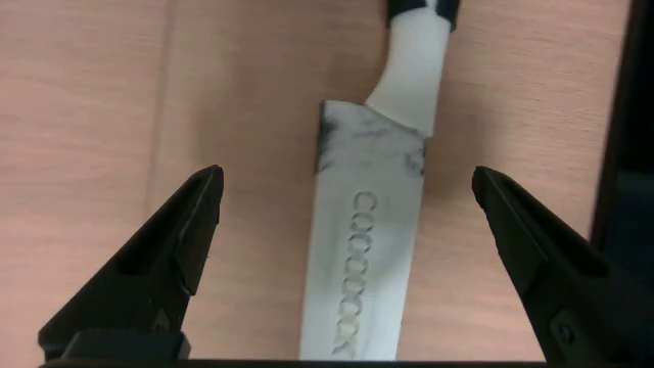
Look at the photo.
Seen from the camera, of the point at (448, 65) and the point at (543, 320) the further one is the point at (448, 65).
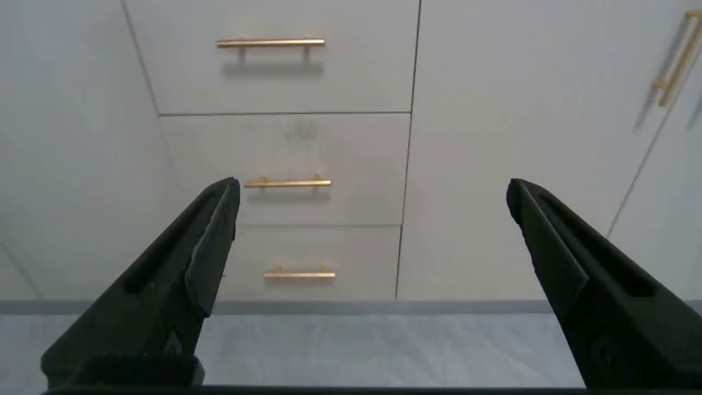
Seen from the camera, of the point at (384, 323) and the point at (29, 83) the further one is the point at (384, 323).
